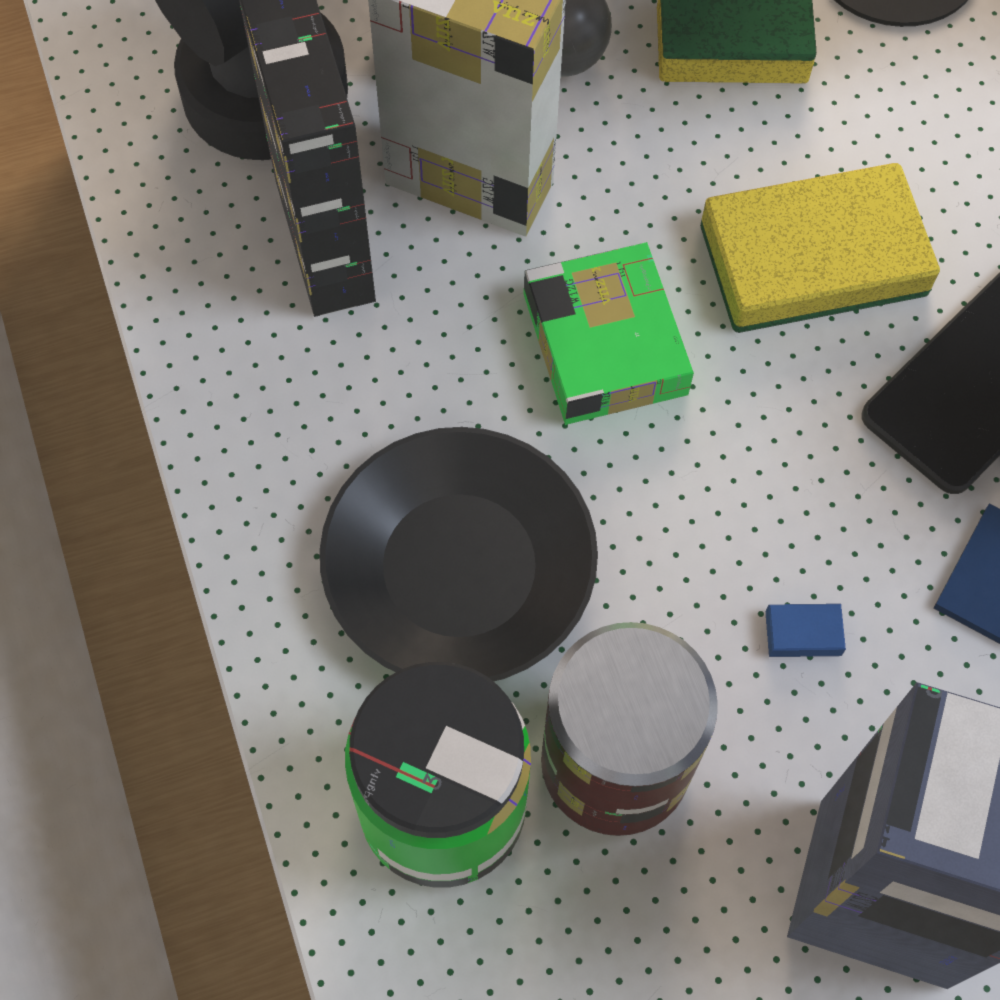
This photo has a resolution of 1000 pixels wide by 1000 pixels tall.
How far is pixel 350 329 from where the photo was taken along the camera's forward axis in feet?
3.04

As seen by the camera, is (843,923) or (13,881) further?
(13,881)

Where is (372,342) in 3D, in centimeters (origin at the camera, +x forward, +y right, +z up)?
(92.3, -7.0, 8.7)

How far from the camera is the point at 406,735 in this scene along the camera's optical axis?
0.72 metres

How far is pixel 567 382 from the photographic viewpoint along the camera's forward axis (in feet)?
2.90

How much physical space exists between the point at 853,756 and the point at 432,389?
0.964 ft

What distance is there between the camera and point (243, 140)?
948mm

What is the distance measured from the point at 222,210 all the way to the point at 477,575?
0.27 metres

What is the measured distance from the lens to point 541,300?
90.3 cm

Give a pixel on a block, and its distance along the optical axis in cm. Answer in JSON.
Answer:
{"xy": [805, 630], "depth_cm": 84.7}

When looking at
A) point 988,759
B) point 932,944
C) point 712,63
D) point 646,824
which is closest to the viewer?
point 988,759

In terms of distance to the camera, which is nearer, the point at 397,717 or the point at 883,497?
the point at 397,717

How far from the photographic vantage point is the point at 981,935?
0.68 m

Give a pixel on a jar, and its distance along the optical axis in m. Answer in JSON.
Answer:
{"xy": [439, 773], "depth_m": 0.711}

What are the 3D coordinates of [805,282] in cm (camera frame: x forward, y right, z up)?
(91.0, 16.5, 11.8)

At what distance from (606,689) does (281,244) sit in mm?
356

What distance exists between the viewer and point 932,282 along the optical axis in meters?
0.92

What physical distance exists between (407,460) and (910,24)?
0.42 metres

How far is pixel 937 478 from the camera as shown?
0.89 meters
